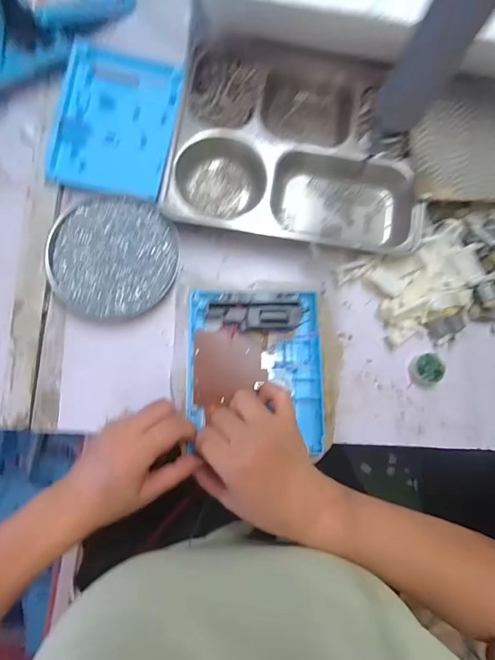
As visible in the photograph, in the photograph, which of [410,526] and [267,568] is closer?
[267,568]

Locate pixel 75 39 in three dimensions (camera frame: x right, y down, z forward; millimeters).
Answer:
(-193, -326, 427)

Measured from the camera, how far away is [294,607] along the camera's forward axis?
0.802 feet

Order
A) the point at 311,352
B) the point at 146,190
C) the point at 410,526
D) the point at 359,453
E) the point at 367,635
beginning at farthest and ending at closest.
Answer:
1. the point at 359,453
2. the point at 146,190
3. the point at 311,352
4. the point at 410,526
5. the point at 367,635

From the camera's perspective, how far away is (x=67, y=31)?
424 millimetres

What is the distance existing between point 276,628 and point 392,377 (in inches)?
10.83

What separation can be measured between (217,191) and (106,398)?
0.865ft

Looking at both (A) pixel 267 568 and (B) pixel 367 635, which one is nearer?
(B) pixel 367 635

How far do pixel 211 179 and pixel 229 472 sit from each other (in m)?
0.321

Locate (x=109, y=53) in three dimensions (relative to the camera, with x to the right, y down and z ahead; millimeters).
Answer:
(-167, -334, 461)

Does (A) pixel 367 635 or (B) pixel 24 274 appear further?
(B) pixel 24 274

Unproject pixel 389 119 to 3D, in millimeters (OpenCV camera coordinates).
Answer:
(97, -143, 260)

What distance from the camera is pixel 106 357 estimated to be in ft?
1.360

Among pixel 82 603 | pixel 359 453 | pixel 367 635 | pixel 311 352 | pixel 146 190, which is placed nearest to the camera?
pixel 367 635

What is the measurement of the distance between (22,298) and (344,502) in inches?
14.93

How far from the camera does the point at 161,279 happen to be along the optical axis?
1.362 ft

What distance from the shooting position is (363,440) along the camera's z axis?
0.416 metres

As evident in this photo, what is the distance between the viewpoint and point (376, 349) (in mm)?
432

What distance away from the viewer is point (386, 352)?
0.430 metres

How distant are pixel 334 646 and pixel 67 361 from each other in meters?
0.344

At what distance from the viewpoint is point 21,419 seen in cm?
39.1

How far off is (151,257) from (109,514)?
0.254 m

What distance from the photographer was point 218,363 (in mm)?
382
